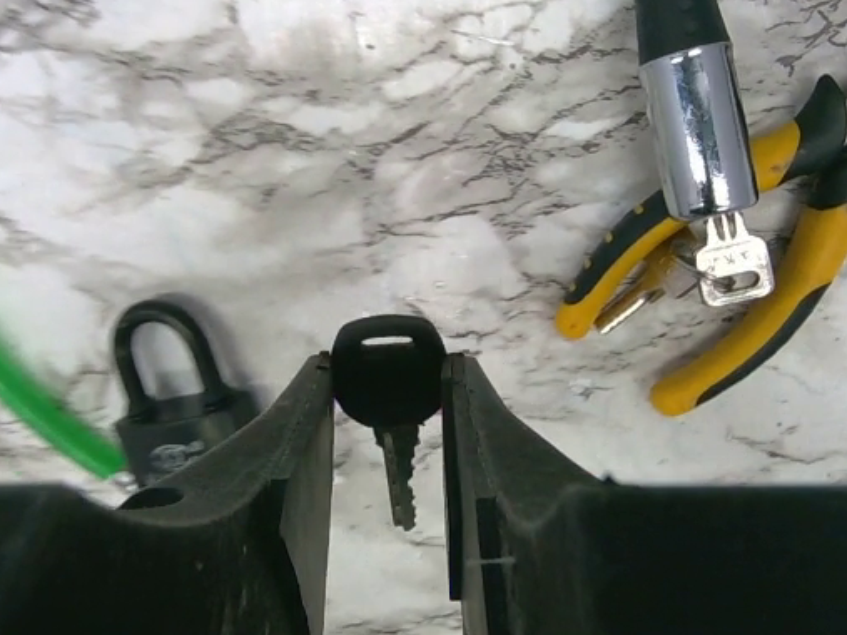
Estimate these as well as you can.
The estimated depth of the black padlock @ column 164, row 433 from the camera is 22.9 cm.
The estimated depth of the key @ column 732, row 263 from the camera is 16.7 cm.
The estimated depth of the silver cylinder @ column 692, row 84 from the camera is 15.1 cm.
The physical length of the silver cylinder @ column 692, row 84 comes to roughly 3.8 cm.
